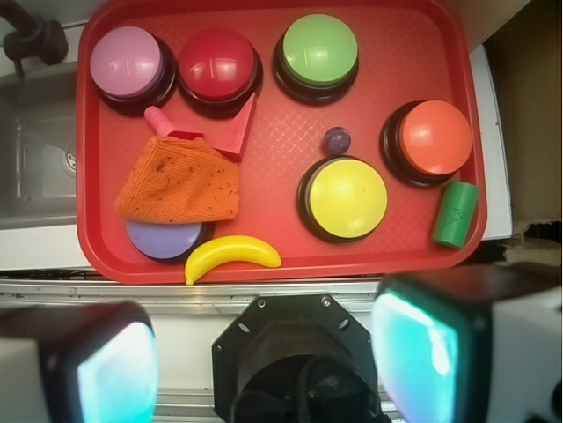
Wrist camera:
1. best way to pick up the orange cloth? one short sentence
Pinch a raised fold of the fabric and lift it slowly.
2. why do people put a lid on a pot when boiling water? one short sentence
The lid traps heat so the water boils faster.
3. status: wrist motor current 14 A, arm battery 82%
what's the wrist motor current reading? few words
14 A
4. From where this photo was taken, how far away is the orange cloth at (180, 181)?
The camera is 8.9 inches from the orange cloth at (180, 181).
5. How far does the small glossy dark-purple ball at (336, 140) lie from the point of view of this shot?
It's 10.6 inches away.
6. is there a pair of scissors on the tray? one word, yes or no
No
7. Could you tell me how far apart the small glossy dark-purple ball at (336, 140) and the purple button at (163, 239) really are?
7.2 inches or so.
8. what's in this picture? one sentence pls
A gripper is held over a red tray of colourful round buttons and small toy-like items, next to a sink.
